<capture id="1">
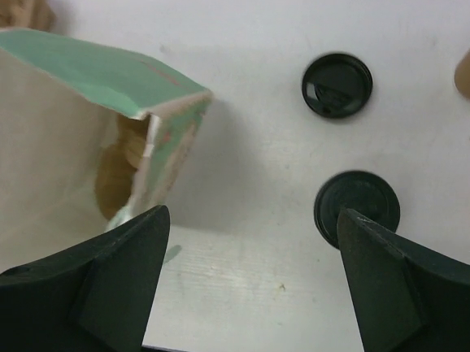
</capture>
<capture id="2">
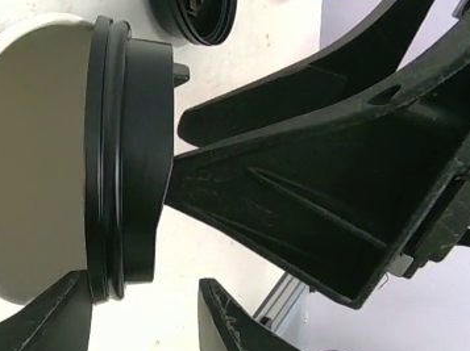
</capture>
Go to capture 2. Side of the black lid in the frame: left.
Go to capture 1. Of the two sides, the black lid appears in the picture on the right.
